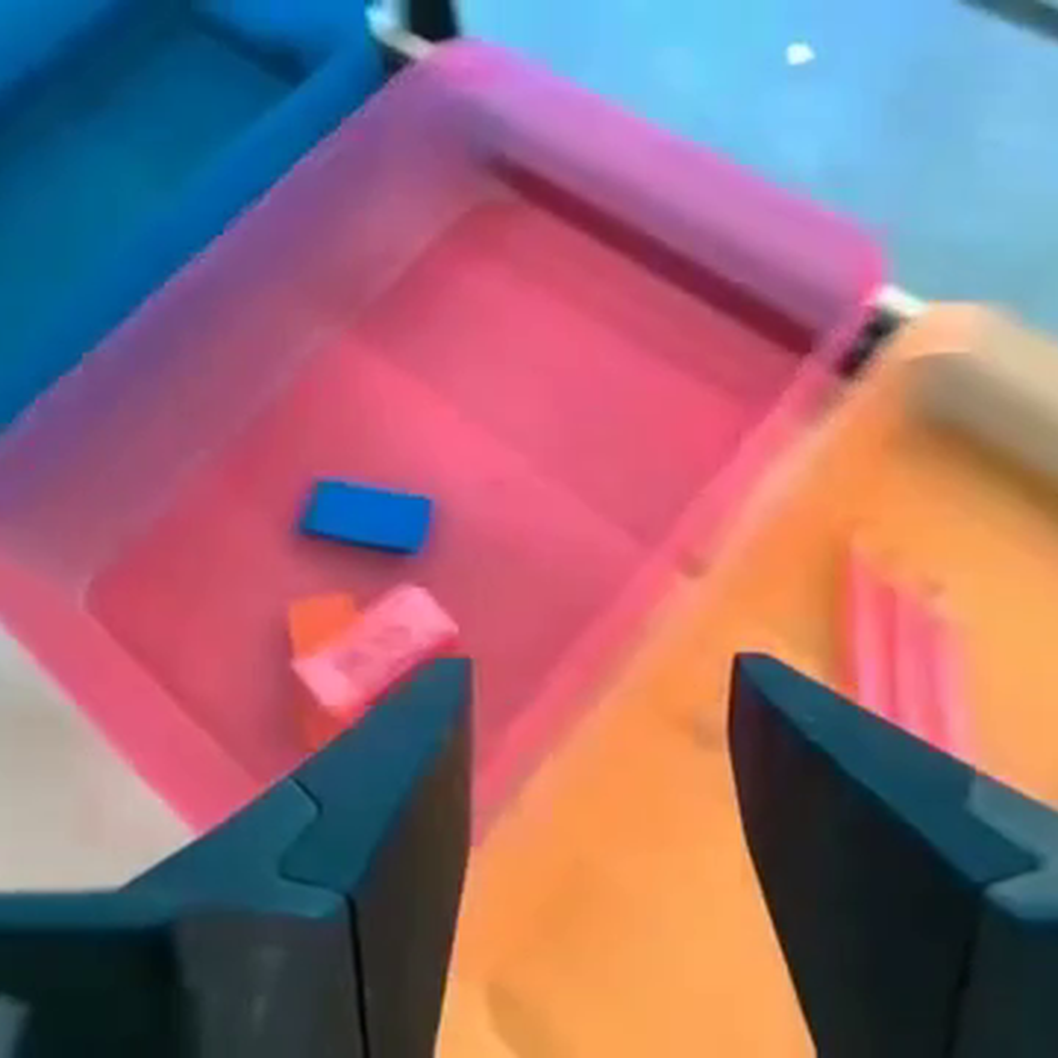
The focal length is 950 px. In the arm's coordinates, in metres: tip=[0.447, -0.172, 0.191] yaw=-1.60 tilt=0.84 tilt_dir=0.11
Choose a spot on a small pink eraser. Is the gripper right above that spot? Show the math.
Small pink eraser: at (404, 630)
Going straight down, the gripper lands at: (658, 889)
Error right in the image ≈ -0.078 m
Error up in the image ≈ 0.080 m
Image right, in the arm's axes = (cos(yaw), sin(yaw)) = (cos(-1.60), sin(-1.60)) = (-0.029, -1.000)
Image up, in the arm's axes = (-sin(yaw), cos(yaw)) = (1.000, -0.029)
Move = error right * image right + error up * image up = -0.078 * (-0.029, -1.000) + 0.080 * (1.000, -0.029) = (0.082, 0.076) m
New position = tip + move = (0.447, -0.172) + (0.082, 0.076) = (0.529, -0.096) m
Distance to move = sqrt(0.082^2 + 0.076^2) = 0.112 m
Lined up (within 0.02 m)? 0.112 >= 0.02, so no
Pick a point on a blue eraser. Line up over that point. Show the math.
Blue eraser: at (365, 515)
Going straight down, the gripper lands at: (658, 889)
Error right in the image ≈ -0.096 m
Error up in the image ≈ 0.124 m
Image right, in the arm's axes = (cos(yaw), sin(yaw)) = (cos(-1.60), sin(-1.60)) = (-0.029, -1.000)
Image up, in the arm's axes = (-sin(yaw), cos(yaw)) = (1.000, -0.029)
Move = error right * image right + error up * image up = -0.096 * (-0.029, -1.000) + 0.124 * (1.000, -0.029) = (0.127, 0.092) m
New position = tip + move = (0.447, -0.172) + (0.127, 0.092) = (0.574, -0.080) m
Distance to move = sqrt(0.127^2 + 0.092^2) = 0.157 m
Lined up before the move (within 0.02 m)? 0.157 >= 0.02, so no
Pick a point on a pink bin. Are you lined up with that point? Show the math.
Pink bin: at (515, 321)
Going straight down, the gripper lands at: (658, 889)
Error right in the image ≈ -0.044 m
Error up in the image ≈ 0.212 m
Image right, in the arm's axes = (cos(yaw), sin(yaw)) = (cos(-1.60), sin(-1.60)) = (-0.029, -1.000)
Image up, in the arm's axes = (-sin(yaw), cos(yaw)) = (1.000, -0.029)
Move = error right * image right + error up * image up = -0.044 * (-0.029, -1.000) + 0.212 * (1.000, -0.029) = (0.213, 0.038) m
New position = tip + move = (0.447, -0.172) + (0.213, 0.038) = (0.660, -0.134) m
Distance to move = sqrt(0.213^2 + 0.038^2) = 0.216 m
Lined up (within 0.02 m)? 0.216 >= 0.02, so no
